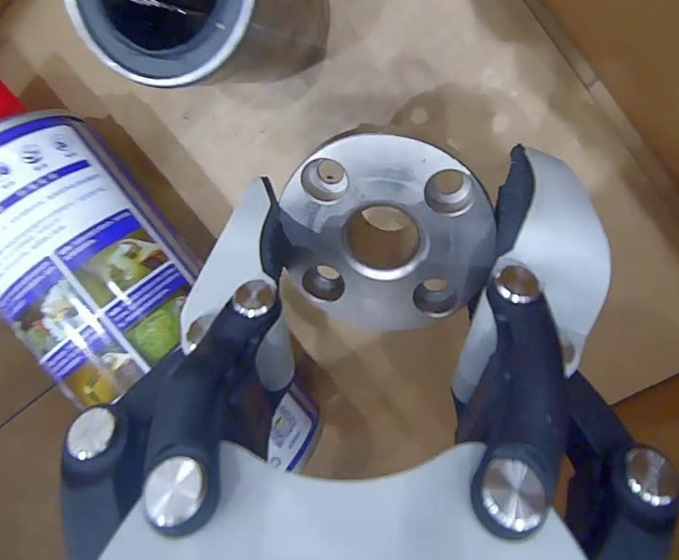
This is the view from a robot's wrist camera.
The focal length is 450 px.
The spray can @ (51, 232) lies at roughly 14.8 centimetres from the camera.
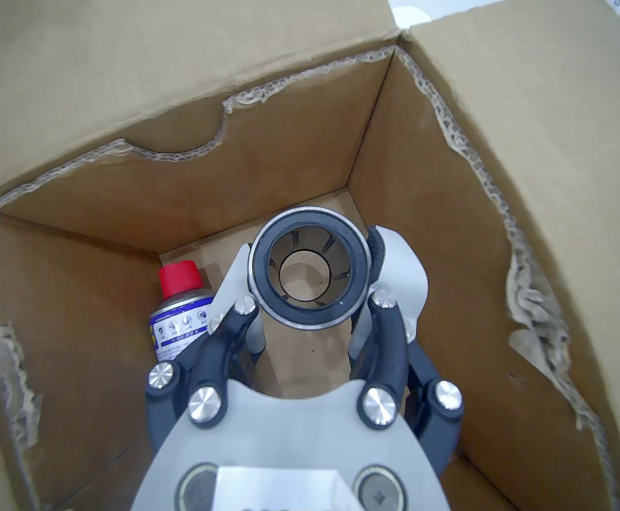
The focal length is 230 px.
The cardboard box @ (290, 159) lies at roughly 16.8 centimetres from the camera.
